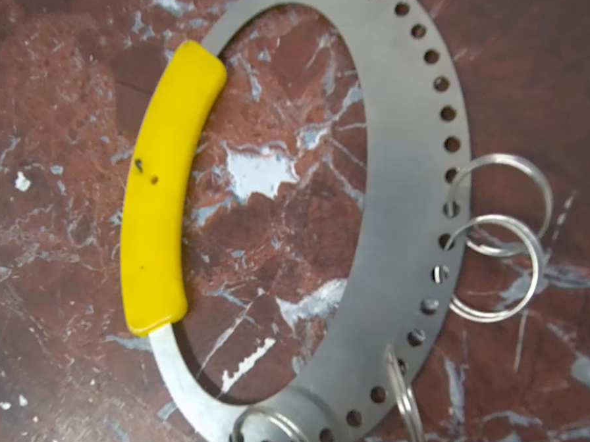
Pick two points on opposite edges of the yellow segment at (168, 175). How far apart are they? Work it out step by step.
Real size ~ 8.2 cm
Edge pixels: (141, 336), (192, 41)
Size in the image = sqrt((192 - 141)**2 + (336 - 41)**2) = 299 px
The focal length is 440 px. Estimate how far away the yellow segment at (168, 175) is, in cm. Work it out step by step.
Depth = focal length * real size / size in the image = 440 * 8.2 / 299 = 12.1 cm
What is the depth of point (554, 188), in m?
0.112
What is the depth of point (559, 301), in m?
0.108
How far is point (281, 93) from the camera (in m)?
0.130
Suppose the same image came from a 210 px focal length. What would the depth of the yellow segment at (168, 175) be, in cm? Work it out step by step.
Depth = focal length * real size / size in the image = 210 * 8.2 / 299 = 5.8 cm
